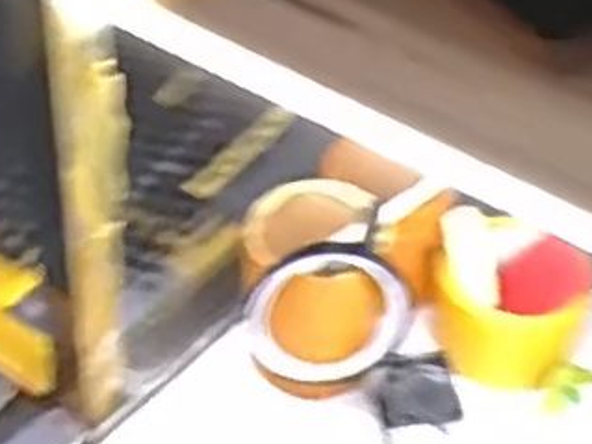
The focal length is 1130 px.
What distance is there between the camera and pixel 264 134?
86.5 centimetres

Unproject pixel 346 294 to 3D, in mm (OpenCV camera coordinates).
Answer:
(28, 40, 633)

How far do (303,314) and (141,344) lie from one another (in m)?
0.141

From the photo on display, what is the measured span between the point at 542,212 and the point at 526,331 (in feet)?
0.264

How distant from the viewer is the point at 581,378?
68.8cm

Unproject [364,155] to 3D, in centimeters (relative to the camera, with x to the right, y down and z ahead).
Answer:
(4.4, -4.2, 71.9)

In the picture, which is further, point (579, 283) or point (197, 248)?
point (197, 248)

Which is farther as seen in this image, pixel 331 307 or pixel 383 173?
pixel 383 173

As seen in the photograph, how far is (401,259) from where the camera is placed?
27.82 inches

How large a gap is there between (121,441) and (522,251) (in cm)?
26.8

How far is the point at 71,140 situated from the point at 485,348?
0.998 feet

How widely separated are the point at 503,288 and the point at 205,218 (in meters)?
0.226

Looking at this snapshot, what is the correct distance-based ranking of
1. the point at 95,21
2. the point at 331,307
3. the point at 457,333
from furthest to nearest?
the point at 457,333 > the point at 331,307 > the point at 95,21

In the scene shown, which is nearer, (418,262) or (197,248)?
(418,262)

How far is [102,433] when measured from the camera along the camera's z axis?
664mm

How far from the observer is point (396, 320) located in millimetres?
647

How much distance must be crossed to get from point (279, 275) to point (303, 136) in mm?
263

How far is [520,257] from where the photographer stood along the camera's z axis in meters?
0.707

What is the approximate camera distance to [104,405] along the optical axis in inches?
26.28

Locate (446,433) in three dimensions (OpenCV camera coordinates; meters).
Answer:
(0.088, 0.123, 0.671)

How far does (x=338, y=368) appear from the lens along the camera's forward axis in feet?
2.140

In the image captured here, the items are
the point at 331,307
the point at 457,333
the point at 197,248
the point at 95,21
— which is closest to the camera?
the point at 95,21

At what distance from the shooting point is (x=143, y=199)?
82.2 centimetres
